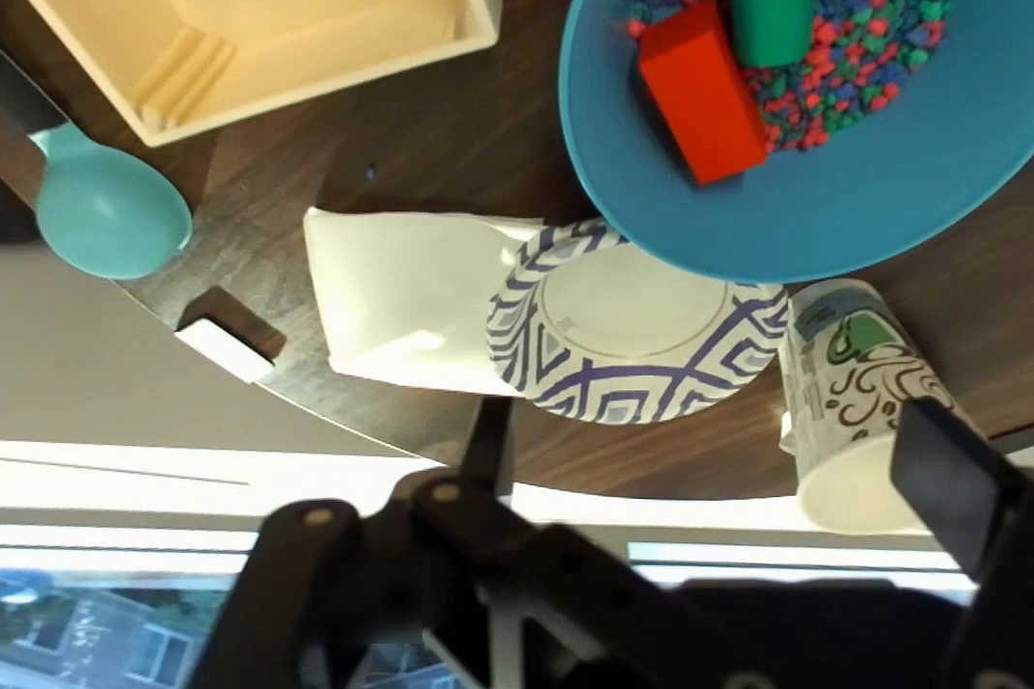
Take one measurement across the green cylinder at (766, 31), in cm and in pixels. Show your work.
Real size ≈ 2.9 cm
Edge pixels: (732, 31), (811, 31)
Apparent size = 811 - 732 = 79 px
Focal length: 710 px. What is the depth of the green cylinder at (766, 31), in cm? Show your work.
Distance = focal length · real size / apparent size = 710 · 2.9 / 79 = 26.1 cm
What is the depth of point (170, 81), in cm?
25.5
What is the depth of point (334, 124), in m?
0.313
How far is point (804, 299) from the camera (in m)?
0.388
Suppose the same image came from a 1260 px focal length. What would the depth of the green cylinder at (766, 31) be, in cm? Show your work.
Distance = focal length · real size / apparent size = 1260 · 2.9 / 79 = 46.3 cm
